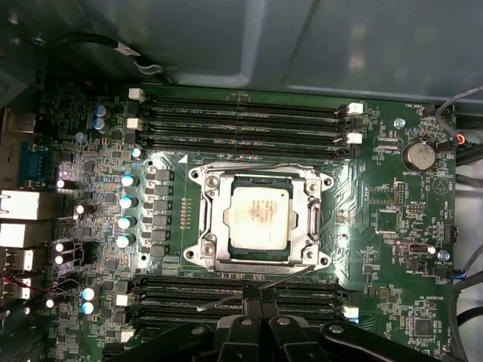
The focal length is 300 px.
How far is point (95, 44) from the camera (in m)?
0.162
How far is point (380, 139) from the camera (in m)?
0.216
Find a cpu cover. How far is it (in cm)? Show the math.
Pixel: (213, 219)
Endpoints: (199, 216), (319, 220)
Span in pixels = sqrt((319 - 199)^2 + (220 - 216)^2) = 120 px
Actual span ≈ 8.2 cm
Depth = focal length * actual span / span in pixels = 300 * 8.2 / 120 = 20.5 cm
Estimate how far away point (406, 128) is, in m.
0.218
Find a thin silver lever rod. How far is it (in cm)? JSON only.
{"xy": [219, 302], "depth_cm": 20.3}
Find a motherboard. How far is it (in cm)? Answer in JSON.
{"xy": [392, 227], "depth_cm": 21.3}
